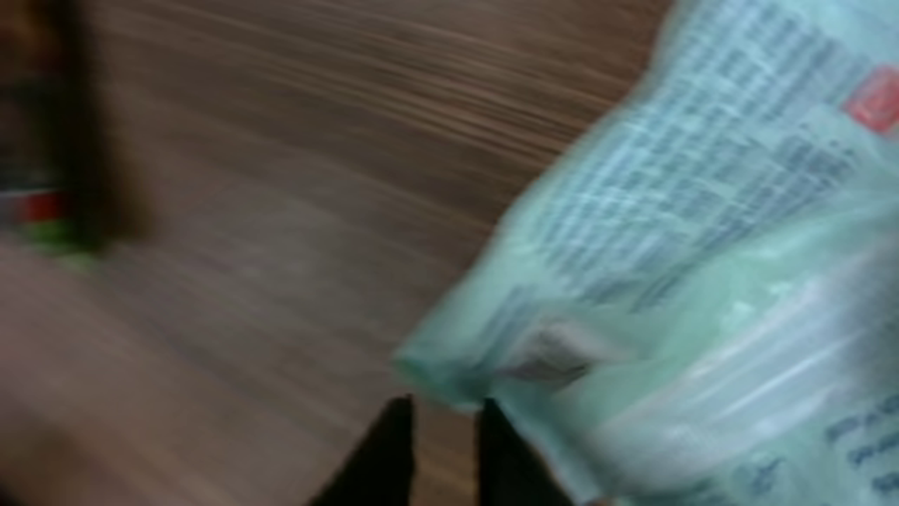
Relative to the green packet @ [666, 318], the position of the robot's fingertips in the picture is lower.
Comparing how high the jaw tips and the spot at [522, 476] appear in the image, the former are higher.
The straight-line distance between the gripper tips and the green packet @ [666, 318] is 49 mm.
